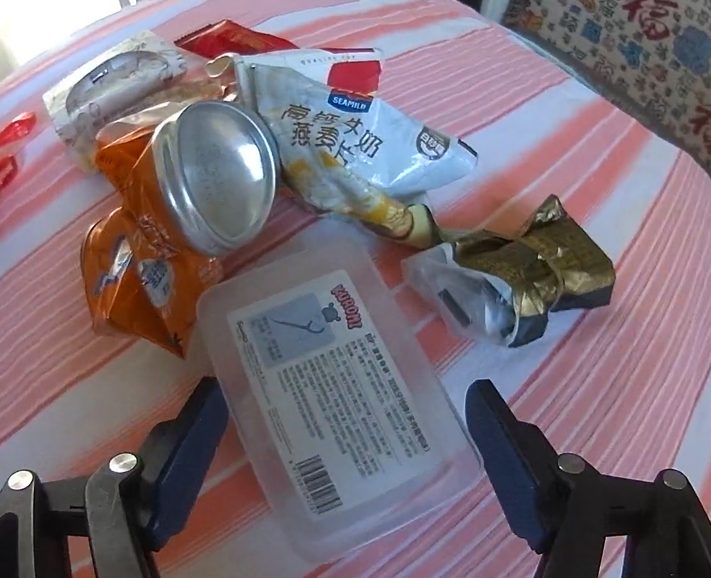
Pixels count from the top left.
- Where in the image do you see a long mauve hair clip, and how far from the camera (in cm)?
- No long mauve hair clip in view, so I can't say.
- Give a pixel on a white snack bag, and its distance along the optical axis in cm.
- (x=341, y=135), 12 centimetres
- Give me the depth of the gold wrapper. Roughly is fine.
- about 13 centimetres
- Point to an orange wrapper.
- (x=133, y=283)
